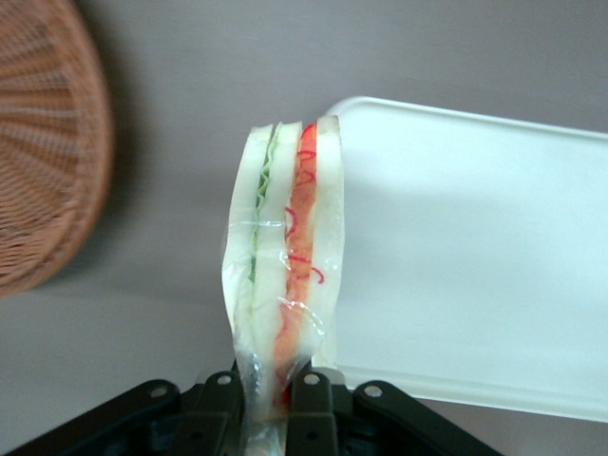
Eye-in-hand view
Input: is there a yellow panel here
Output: No
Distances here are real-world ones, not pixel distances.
Input: How far do you reckon the point at (57, 337) is from the point at (47, 372)? Roughly is fine.
Output: About 2 inches
Input: Give a pixel on a sandwich, and its distance along the optical axis in inches.
Output: (282, 275), 5 inches
